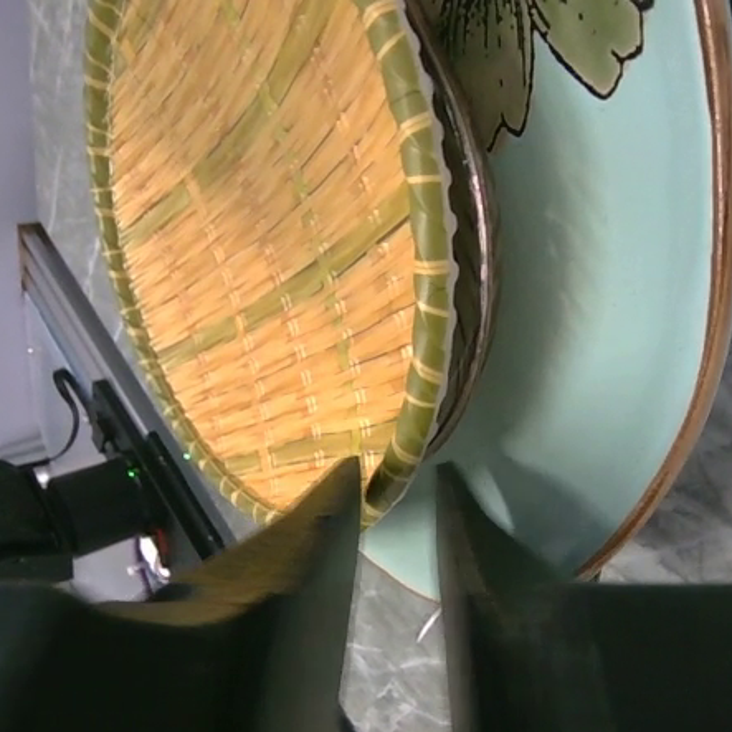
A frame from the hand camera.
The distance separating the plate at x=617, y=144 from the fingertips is 8.3 cm.
